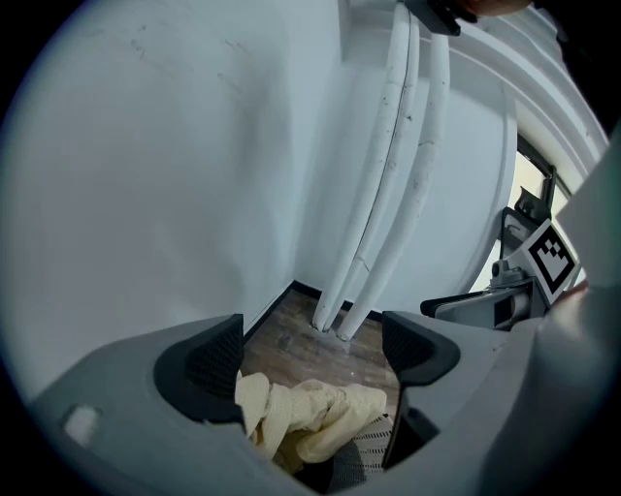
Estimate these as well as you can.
* **pixel <330, 335> depth estimate:** 767 millimeters
* **pixel <317, 143>-pixel <254, 206> closer to camera:** pixel <254, 206>
* **range pixel <430, 150> to pixel <250, 260>:** 752 millimeters
* **nearest to cam (pixel <357, 263>|pixel <250, 260>):** pixel <250, 260>
* **pixel <317, 143>–pixel <287, 114> distance:** 312 millimeters
